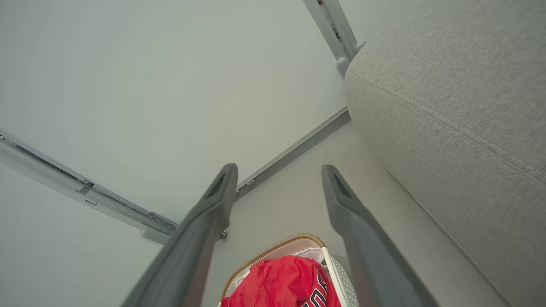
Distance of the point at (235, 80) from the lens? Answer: 651 mm.
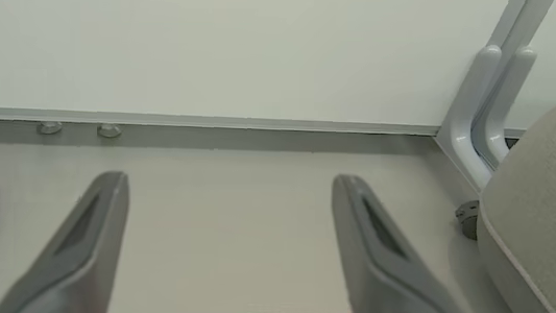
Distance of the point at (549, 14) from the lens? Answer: 817 mm.
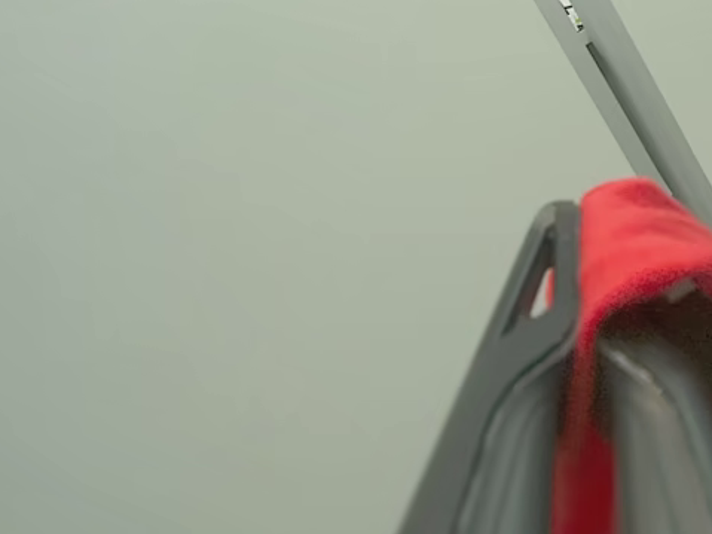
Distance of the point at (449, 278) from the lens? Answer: 652 mm.
